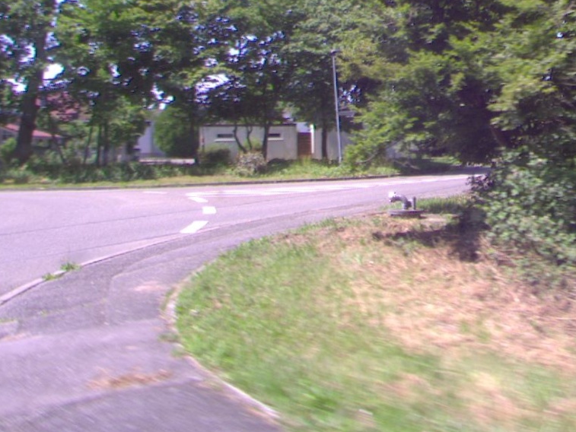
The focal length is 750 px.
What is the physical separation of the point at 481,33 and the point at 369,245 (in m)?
3.51

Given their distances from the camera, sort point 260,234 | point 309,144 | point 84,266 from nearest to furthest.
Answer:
point 84,266 → point 260,234 → point 309,144

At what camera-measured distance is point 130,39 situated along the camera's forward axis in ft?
107

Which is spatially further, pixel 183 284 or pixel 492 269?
pixel 492 269

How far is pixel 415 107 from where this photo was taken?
391 inches

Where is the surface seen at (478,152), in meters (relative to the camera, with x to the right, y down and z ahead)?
(3.23, -1.02, 12.45)

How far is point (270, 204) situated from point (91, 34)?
2089cm

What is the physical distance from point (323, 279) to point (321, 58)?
88.8ft

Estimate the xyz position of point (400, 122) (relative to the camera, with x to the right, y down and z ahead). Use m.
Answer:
(1.50, -1.20, 9.90)

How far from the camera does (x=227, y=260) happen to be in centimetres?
889

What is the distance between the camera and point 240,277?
7.98 meters

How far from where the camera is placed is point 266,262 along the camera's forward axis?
8.89 metres

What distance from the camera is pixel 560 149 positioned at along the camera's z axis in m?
10.1

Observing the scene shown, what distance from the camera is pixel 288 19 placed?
3580cm

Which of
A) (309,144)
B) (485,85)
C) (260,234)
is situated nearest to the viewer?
(485,85)

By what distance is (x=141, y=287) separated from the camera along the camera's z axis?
25.2ft

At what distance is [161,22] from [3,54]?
7358mm

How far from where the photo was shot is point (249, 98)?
35692mm

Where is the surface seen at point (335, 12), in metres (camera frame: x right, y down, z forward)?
(2.04, -8.51, 32.35)

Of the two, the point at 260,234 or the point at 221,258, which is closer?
the point at 221,258

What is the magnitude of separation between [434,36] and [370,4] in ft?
3.54

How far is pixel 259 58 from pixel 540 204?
25.2m

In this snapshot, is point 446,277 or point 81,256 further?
point 81,256
